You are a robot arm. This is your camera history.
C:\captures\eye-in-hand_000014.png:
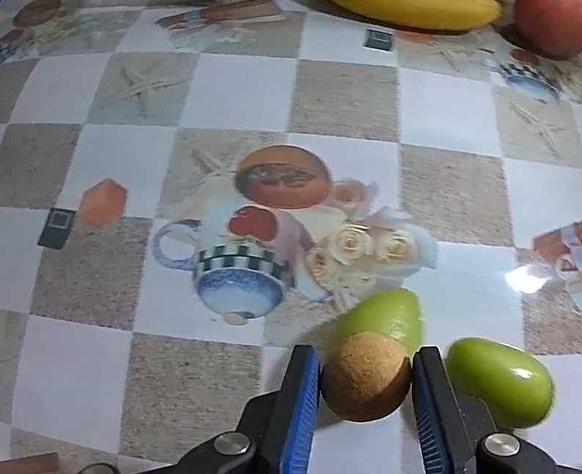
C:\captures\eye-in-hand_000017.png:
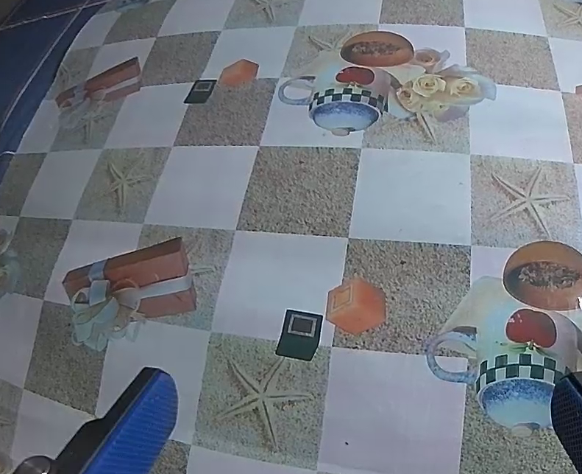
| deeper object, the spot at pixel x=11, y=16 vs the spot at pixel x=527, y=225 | The spot at pixel x=11, y=16 |
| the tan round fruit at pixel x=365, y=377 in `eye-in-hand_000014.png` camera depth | 11.6 cm |
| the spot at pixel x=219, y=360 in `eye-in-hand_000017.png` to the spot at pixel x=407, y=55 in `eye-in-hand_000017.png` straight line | 24.1 cm |
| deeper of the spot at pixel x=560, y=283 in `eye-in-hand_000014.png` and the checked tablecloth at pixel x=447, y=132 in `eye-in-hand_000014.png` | The checked tablecloth at pixel x=447, y=132 in `eye-in-hand_000014.png` |
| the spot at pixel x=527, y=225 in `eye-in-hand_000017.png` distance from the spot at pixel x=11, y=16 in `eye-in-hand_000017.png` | 72.8 cm |
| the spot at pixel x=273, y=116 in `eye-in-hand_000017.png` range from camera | 30.1 cm |
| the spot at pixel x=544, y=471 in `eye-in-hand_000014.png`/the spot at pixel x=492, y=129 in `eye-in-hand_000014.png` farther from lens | The spot at pixel x=492, y=129 in `eye-in-hand_000014.png` |
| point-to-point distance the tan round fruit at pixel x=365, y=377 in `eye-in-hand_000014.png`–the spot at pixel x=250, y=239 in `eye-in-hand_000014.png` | 13.1 cm |
